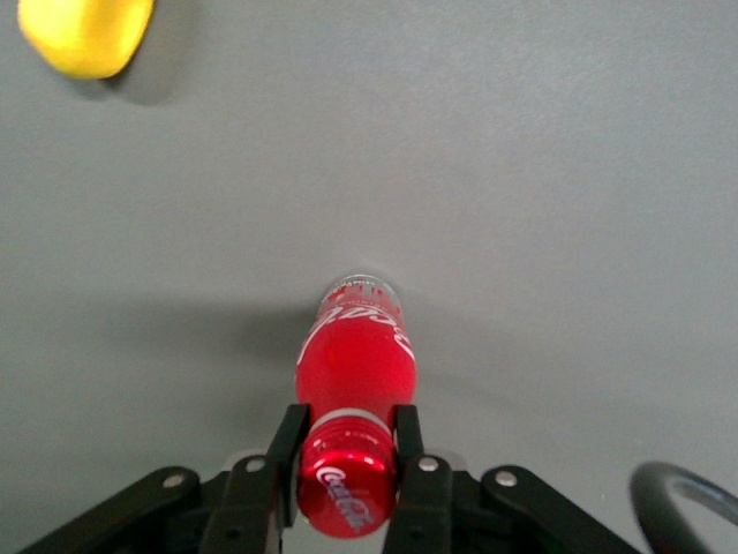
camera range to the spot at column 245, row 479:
10.3 cm
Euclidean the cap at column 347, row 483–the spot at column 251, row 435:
22.5 cm
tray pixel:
not found
